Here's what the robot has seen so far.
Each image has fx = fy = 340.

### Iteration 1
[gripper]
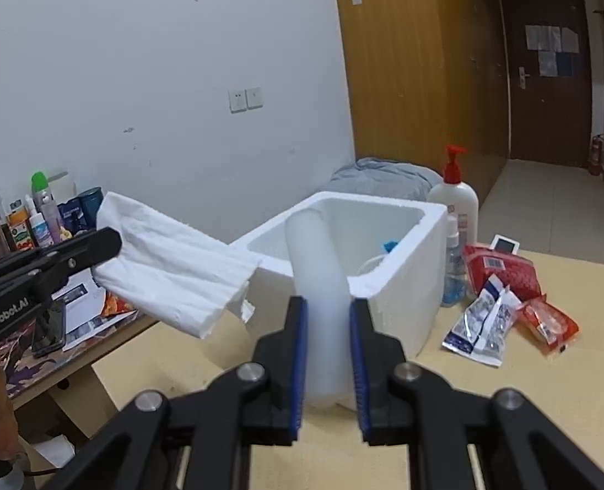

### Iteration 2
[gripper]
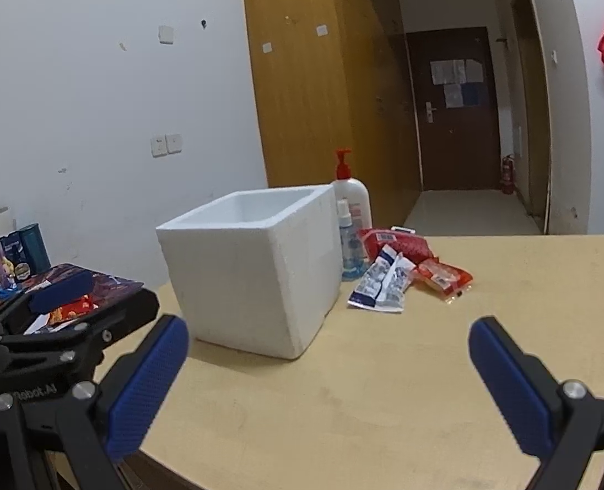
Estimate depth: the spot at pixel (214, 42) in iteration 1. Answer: 1.111 m.
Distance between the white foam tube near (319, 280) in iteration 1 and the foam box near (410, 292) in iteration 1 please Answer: 0.174 m.
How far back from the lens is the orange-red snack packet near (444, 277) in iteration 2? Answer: 0.443 m.
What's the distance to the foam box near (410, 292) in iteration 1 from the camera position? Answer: 0.287 m.
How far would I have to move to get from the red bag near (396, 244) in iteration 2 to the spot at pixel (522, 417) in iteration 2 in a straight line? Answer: 0.461 m.
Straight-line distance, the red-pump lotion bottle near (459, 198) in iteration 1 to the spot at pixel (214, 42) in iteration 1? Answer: 1.137 m.
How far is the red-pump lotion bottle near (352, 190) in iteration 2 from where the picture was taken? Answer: 0.573 m.
